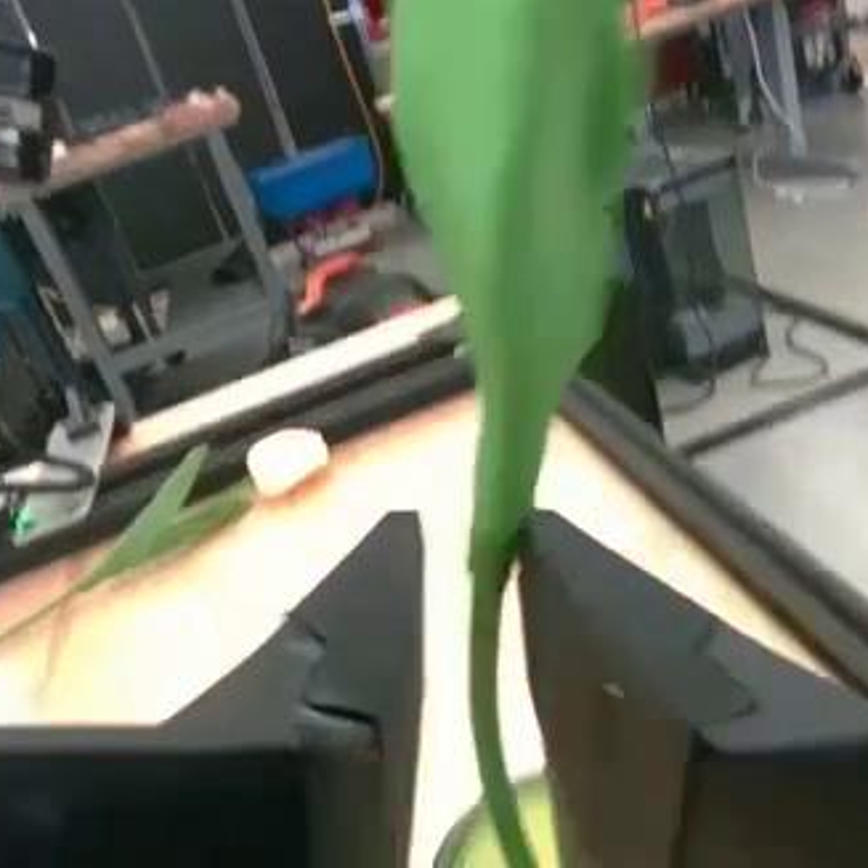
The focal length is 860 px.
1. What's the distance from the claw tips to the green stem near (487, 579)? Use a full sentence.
Measured at the fingertips, my distance to the green stem near (487, 579) is 1.0 centimetres.
